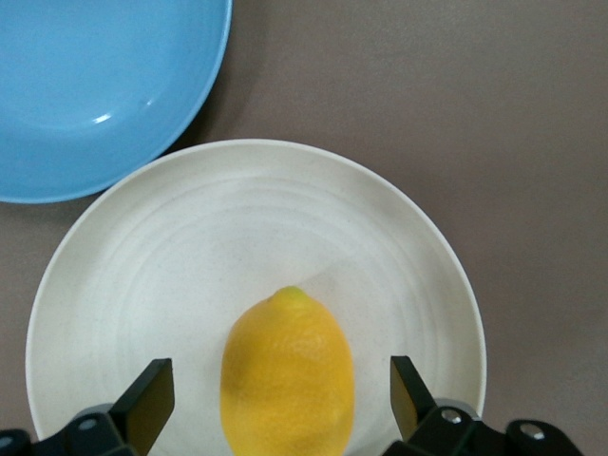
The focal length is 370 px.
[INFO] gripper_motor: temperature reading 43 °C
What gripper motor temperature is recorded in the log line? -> 43 °C
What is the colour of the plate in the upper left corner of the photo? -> Blue
Does the gap between the lens and the spot at pixel (433, 435) exceed 200 millimeters? Answer yes or no. -> no
Compute the depth of the spot at pixel (261, 101) in camera coordinates. Report lengths in mm. Answer in a sentence. -> The distance from the camera to the spot at pixel (261, 101) is 203 millimeters.
Is the plate @ (237, 228) nearer the camera than the lemon @ (286, 371) is? Answer yes or no. -> no
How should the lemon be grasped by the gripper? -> Gently, from both sides.
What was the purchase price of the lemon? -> The photo cannot show this.
